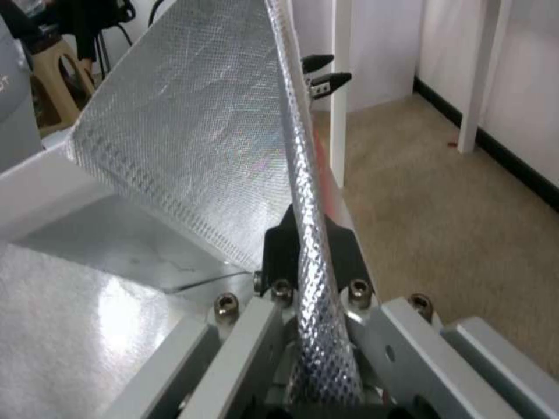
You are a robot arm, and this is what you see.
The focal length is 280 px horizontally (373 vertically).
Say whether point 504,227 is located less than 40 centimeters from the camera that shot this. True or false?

false

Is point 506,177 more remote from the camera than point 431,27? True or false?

false

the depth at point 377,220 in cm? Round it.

92

